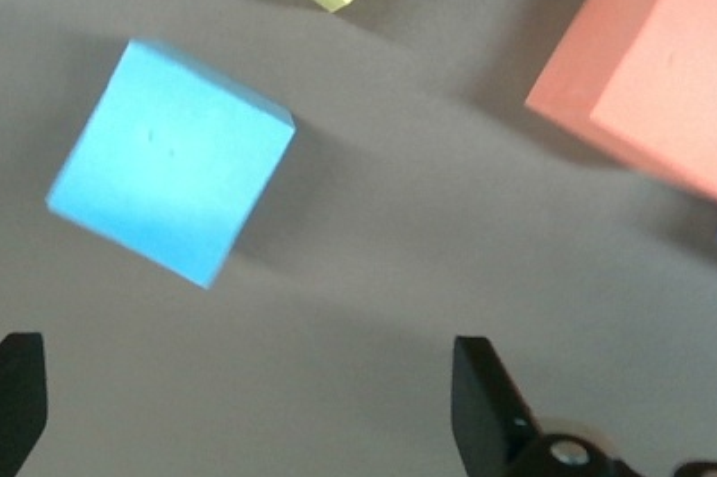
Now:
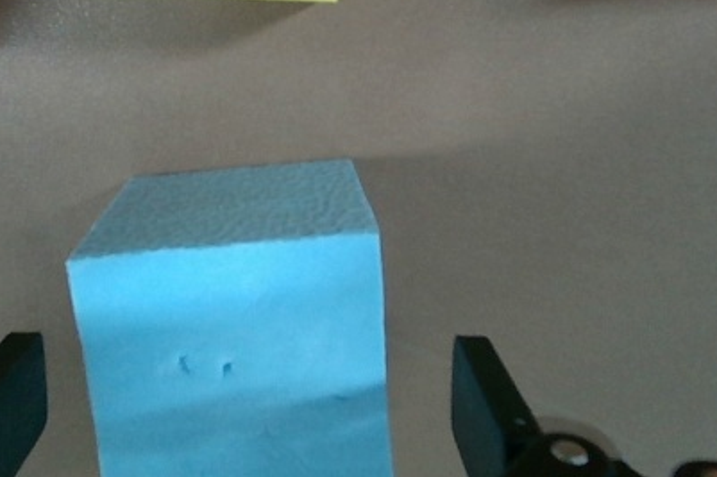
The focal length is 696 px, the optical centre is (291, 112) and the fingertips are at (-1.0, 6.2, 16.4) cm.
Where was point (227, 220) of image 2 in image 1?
[220, 79]
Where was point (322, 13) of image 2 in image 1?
[327, 19]
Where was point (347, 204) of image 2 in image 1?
[283, 114]
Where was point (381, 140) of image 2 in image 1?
[311, 111]
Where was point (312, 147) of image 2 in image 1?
[271, 90]
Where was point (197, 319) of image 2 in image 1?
[174, 116]
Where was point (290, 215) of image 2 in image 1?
[253, 97]
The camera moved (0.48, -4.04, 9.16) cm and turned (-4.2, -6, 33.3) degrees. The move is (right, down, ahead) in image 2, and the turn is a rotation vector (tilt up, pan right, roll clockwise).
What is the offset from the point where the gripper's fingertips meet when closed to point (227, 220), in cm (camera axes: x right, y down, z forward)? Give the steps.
Match in image 1: (220, 79)
Lens distortion: small
Without the rotation = (220, 79) rotated by (4.2, 6, -33.3) degrees = (268, 55)
Parallax in y = 55 - 220 = -165 px
Pixels from centre = 55 - 112 = -57 px
Depth = (focal length * move down - pixels from centre * move ahead) / parallax = (696 * (-4.04) - (-57) * 9.16) / (-165) = (-2811.84 - (-522.12)) / (-165) = -2289.72 / (-165) = 13.9 cm
Right of the camera = (x - centre x) * depth / focal length = (227 - 291) * 13.9 / 696 = -1.3 cm
Down from the camera = (y - centre y) * depth / focal length = (220 - 112) * 13.9 / 696 = 2.2 cm
Offset = (right, down, depth) - fingertips = (-1.3, 2.2, 13.9) - (-1.0, 6.2, 16.4) = (-0.3, -4.0, -2.5) cm
If I closed now, would that point be between the fingertips? no
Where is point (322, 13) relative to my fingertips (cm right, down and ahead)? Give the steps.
Match in image 1: (327, 19)
Lens distortion: small
Without the rotation = (327, 19) rotated by (4.2, 6, -33.3) degrees = (325, -57)
Parallax in y = -57 - 13 = -70 px
Pixels from centre = -57 - 112 = -169 px
Depth = (focal length * move down - pixels from centre * move ahead) / parallax = (696 * (-4.04) - (-169) * 9.16) / (-70) = (-2811.84 - (-1548.04)) / (-70) = -1263.8 / (-70) = 18.1 cm
Right of the camera = (x - centre x) * depth / focal length = (322 - 291) * 18.1 / 696 = 0.8 cm
Down from the camera = (y - centre y) * depth / focal length = (13 - 112) * 18.1 / 696 = -2.6 cm
Offset = (right, down, depth) - fingertips = (0.8, -2.6, 18.1) - (-1.0, 6.2, 16.4) = (1.8, -8.8, 1.7) cm
If I closed now, would that point be between the fingertips? no
